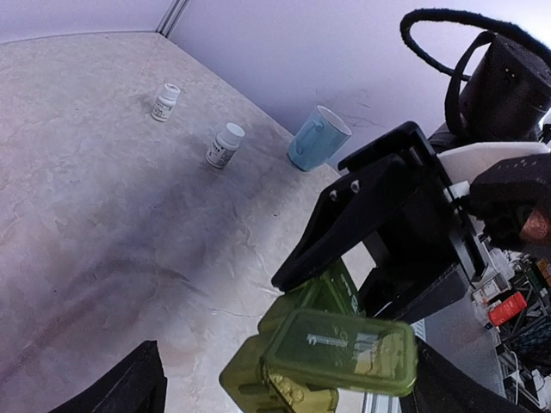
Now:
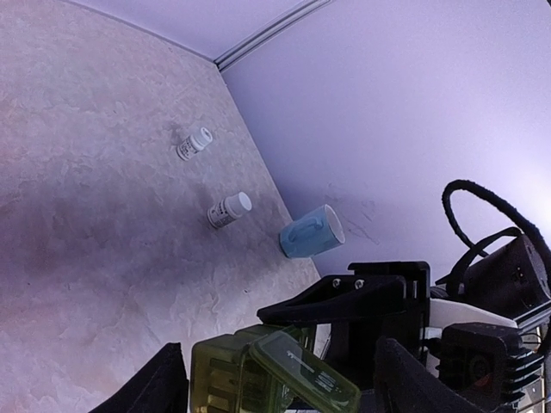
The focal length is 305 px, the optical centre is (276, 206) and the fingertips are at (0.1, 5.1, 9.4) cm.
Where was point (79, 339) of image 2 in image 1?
[123, 322]
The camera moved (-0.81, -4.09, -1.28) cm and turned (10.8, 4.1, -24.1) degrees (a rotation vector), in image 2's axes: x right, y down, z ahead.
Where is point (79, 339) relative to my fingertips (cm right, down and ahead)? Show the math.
In image 1: (123, 322)
Lens distortion: too large to triangulate
Depth by eye ~ 19.4 cm
Right of the camera ~ -15.9 cm
Down from the camera ~ 10.7 cm
Offset = (right, down, depth) - fingertips = (-15.9, 10.7, 19.4) - (0.1, 5.1, 9.4) = (-16.0, 5.6, 10.0) cm
Between the fingers? no
